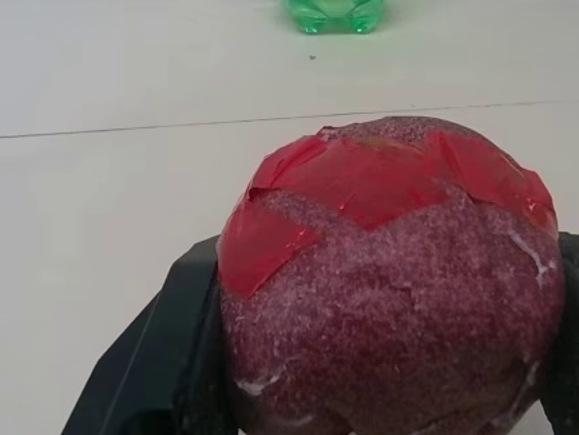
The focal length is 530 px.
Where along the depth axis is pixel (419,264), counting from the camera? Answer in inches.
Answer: Around 2.5 in.
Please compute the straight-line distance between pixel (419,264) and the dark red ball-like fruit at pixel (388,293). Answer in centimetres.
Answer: Around 0.5 cm.
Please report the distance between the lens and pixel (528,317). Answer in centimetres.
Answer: Around 6.5 cm.
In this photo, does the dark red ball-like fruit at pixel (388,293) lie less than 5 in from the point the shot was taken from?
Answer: Yes.
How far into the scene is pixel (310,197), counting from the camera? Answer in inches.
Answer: Around 2.8 in.
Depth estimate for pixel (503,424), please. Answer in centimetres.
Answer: Around 7.4 cm.
